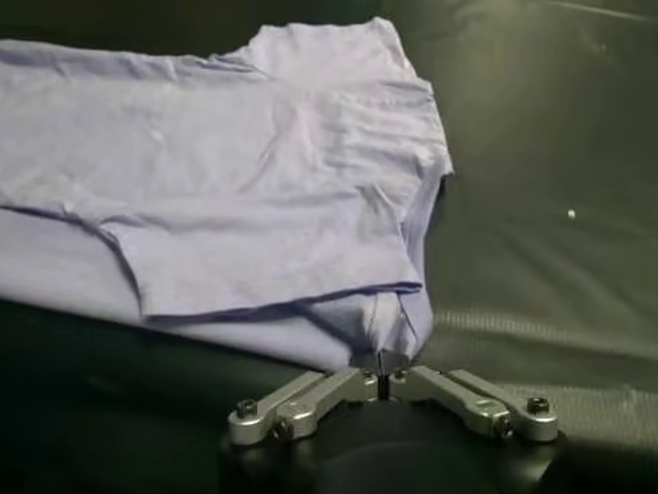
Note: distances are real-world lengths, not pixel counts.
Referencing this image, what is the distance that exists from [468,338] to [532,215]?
0.116 m

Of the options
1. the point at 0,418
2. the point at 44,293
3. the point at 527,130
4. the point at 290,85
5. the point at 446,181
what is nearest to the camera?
the point at 0,418

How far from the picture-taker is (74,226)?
306 millimetres

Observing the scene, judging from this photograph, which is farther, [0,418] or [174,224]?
[174,224]

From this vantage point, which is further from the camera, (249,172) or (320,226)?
(249,172)

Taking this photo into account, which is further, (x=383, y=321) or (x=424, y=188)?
(x=424, y=188)

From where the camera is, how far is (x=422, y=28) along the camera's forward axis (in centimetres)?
49.8

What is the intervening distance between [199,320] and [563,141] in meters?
0.315

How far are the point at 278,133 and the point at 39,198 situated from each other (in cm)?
17.7

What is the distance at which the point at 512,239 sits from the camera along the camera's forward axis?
0.289 metres

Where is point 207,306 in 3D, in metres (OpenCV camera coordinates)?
(-0.072, 0.036, 0.266)

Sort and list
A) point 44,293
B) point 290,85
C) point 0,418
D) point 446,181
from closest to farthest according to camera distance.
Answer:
point 0,418
point 44,293
point 446,181
point 290,85

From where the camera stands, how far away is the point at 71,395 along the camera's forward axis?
0.242 metres

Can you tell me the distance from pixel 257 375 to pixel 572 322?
7.28 inches

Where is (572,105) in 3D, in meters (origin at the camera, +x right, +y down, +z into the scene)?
(0.223, -0.129, 0.389)

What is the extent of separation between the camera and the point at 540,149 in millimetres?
350

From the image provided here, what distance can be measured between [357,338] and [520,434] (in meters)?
0.114

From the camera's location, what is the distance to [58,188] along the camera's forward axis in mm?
329

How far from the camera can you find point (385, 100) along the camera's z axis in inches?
15.41

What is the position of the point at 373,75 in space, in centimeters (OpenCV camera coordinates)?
(4.3, -16.2, 42.0)

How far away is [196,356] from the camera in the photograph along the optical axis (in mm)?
254

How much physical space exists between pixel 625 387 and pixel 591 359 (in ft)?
0.067

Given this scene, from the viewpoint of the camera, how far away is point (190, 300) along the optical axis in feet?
0.871
